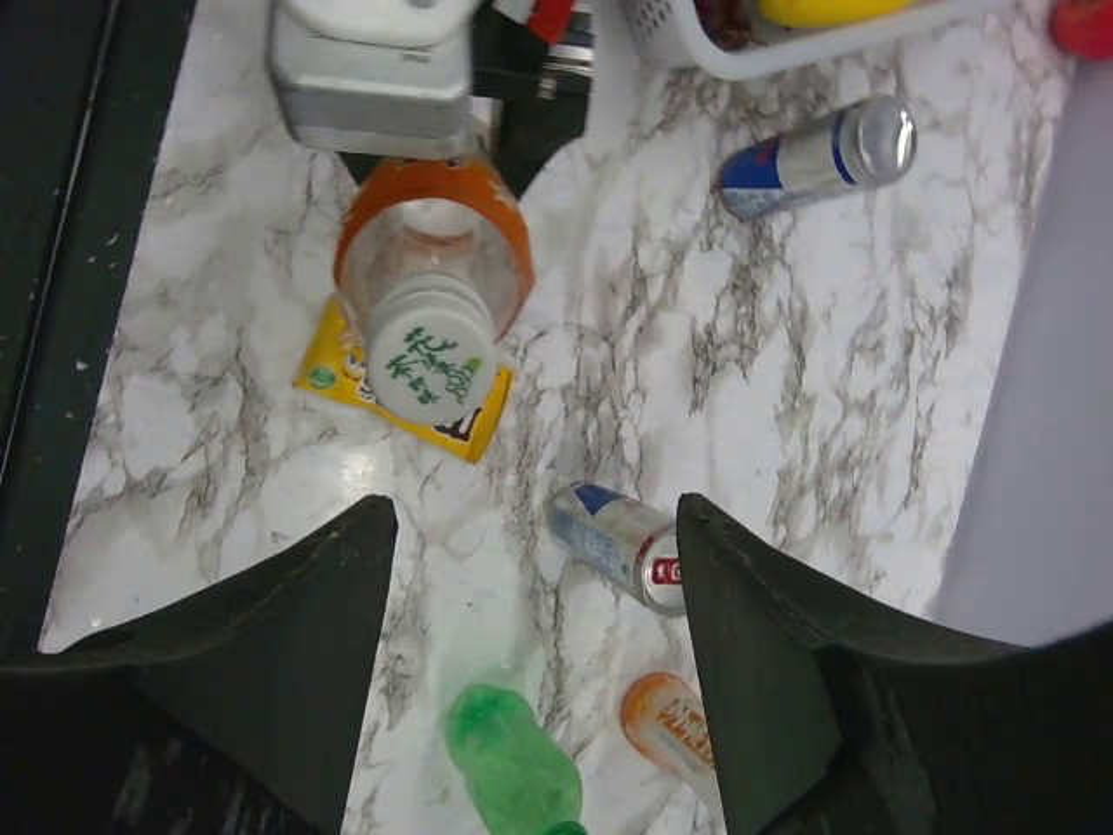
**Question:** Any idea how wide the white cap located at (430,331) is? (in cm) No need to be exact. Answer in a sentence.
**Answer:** To fit around the white cap located at (430,331), the fingers should spread 3 cm.

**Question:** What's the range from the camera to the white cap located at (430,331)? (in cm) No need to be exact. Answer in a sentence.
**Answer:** Looking through the camera, the white cap located at (430,331) is about 15 cm away.

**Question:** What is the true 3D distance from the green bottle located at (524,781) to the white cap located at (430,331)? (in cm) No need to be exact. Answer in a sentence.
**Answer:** The 3D distance between the green bottle located at (524,781) and the white cap located at (430,331) comes to 32 cm.

